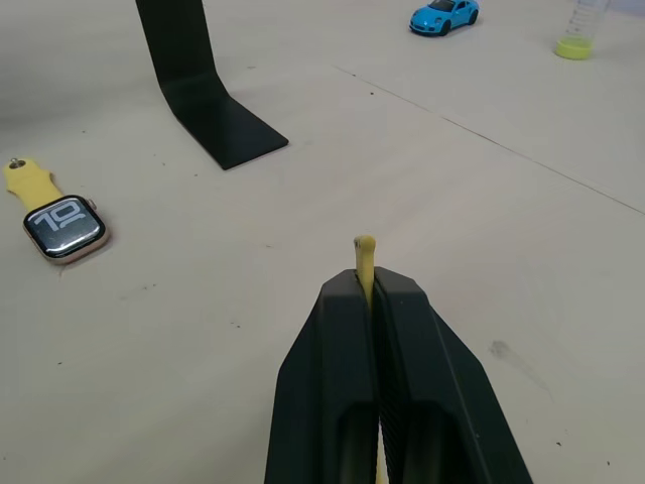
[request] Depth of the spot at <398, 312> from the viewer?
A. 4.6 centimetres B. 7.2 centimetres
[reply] B. 7.2 centimetres
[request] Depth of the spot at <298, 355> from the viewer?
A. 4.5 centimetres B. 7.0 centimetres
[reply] B. 7.0 centimetres
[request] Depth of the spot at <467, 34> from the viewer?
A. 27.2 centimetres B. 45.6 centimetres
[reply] B. 45.6 centimetres
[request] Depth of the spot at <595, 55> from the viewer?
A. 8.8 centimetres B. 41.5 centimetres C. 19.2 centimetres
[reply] B. 41.5 centimetres
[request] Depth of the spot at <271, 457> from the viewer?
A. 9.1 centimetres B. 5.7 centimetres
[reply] B. 5.7 centimetres
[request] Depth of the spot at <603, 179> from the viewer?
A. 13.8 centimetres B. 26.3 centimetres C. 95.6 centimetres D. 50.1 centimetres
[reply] B. 26.3 centimetres
